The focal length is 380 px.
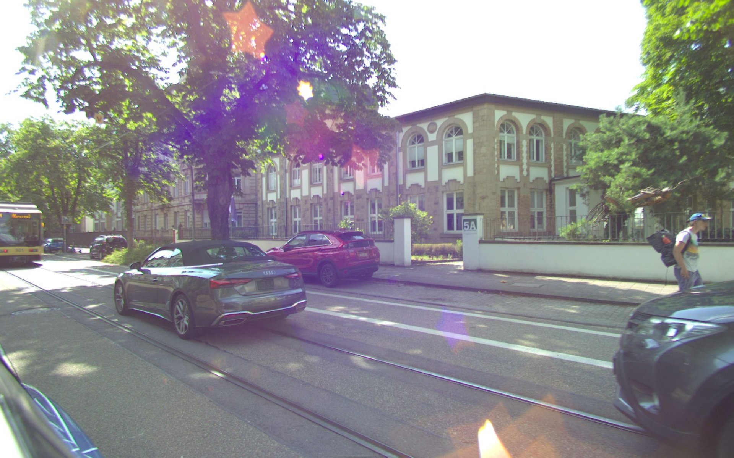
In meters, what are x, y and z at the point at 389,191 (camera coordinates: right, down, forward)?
(1.70, -2.16, 23.04)

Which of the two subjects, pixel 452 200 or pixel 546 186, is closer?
pixel 546 186

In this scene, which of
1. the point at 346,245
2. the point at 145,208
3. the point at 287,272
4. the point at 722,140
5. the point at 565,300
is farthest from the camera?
the point at 145,208

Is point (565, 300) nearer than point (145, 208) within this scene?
Yes

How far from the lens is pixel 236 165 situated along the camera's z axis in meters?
15.8

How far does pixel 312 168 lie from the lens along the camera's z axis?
2827 centimetres

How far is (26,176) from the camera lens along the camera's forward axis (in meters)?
33.4

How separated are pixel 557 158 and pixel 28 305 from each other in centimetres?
2248

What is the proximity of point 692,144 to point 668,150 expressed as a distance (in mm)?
696

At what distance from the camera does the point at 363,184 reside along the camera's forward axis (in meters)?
24.6

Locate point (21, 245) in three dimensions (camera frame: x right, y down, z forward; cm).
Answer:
(-1746, 89, 1961)

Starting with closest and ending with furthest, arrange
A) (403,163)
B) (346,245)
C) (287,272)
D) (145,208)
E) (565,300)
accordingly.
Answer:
(287,272), (565,300), (346,245), (403,163), (145,208)

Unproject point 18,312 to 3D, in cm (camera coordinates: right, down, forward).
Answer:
(-714, 171, 793)

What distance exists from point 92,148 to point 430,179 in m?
21.4

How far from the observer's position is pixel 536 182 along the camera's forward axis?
20.2 m

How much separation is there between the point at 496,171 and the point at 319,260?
1209cm

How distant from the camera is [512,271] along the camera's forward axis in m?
12.2

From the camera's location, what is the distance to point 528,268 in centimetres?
1189

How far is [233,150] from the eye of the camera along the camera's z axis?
57.0ft

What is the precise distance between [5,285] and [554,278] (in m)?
17.2

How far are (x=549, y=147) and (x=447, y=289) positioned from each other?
14.2m

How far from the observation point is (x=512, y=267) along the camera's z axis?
40.1 ft

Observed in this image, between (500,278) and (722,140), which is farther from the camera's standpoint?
(722,140)
